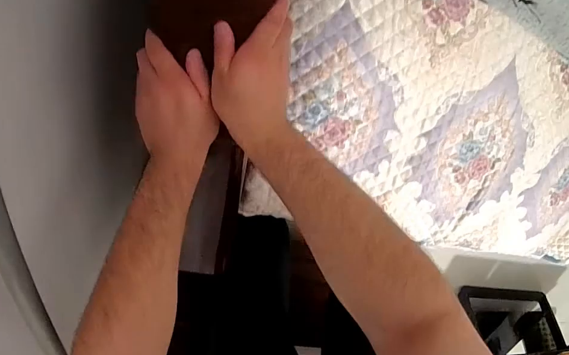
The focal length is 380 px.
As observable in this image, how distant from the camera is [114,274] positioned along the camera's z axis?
0.305 meters

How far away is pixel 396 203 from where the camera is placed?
662mm

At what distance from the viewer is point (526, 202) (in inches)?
25.66

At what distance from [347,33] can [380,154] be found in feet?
0.684

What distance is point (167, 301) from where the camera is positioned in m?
0.328

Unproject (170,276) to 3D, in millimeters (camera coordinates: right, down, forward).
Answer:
(-108, 93, 334)

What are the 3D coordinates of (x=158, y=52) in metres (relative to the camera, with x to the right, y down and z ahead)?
(-0.125, -0.133, 0.356)

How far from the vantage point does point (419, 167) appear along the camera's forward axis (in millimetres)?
616

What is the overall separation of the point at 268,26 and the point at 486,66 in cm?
36.7

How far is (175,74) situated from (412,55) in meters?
0.335

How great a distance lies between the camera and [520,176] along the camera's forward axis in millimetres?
611

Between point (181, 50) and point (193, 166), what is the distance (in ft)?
0.398

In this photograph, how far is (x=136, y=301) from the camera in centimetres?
29.8

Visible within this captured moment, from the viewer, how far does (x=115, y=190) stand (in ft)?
1.677

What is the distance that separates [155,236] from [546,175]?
70.8cm

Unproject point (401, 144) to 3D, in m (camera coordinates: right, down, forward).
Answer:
(0.191, -0.058, 0.589)

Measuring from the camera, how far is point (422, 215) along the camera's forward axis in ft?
2.235
